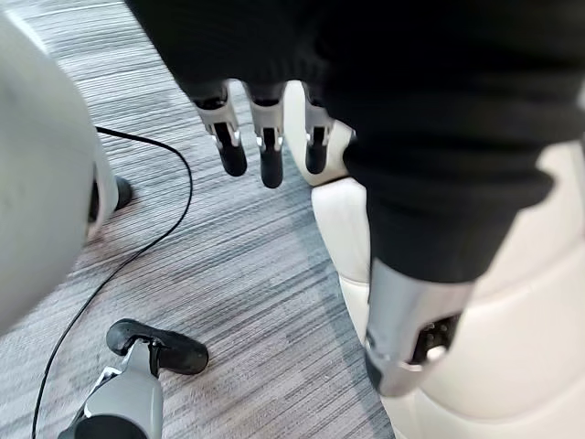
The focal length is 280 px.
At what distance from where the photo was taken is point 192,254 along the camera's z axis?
1.917ft

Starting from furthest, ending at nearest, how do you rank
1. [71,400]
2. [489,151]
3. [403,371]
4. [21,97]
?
[71,400]
[21,97]
[403,371]
[489,151]

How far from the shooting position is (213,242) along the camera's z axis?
60.0 cm

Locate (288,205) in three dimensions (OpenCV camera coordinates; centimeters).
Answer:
(-3.1, -5.1, 66.8)

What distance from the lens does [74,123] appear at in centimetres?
13.5

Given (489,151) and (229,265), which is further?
(229,265)

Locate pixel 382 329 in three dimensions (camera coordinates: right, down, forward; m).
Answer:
(0.023, 0.029, 0.079)

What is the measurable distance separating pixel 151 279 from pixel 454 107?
0.617m

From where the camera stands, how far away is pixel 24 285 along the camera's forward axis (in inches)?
4.80

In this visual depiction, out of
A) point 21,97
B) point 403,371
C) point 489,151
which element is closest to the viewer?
point 489,151

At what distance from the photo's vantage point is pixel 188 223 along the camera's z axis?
1.924 feet

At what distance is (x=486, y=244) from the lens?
2.38 inches

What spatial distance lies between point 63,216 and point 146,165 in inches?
19.27

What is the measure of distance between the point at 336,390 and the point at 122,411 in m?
0.504

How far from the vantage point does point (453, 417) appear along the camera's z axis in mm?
406

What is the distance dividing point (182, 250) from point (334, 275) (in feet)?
1.183

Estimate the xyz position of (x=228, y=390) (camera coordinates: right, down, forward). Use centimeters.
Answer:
(-15.6, 34.9, 58.8)

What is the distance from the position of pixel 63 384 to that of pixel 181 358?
20.5 cm

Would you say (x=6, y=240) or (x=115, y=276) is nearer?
(x=6, y=240)

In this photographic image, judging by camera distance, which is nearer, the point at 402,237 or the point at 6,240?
the point at 402,237

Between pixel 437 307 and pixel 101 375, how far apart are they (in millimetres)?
657

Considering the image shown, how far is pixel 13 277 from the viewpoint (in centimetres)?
11.4

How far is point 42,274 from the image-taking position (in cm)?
13.1
